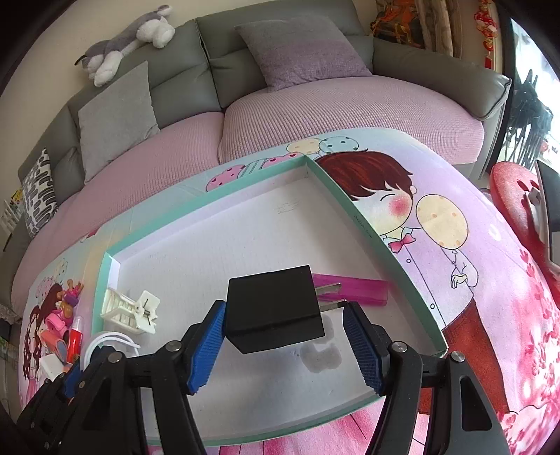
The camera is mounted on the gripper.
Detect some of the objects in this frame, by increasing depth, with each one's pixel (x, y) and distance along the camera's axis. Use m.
1. pink plastic toy: [365, 292], 0.145 m
2. white shallow box: [291, 213], 0.217 m

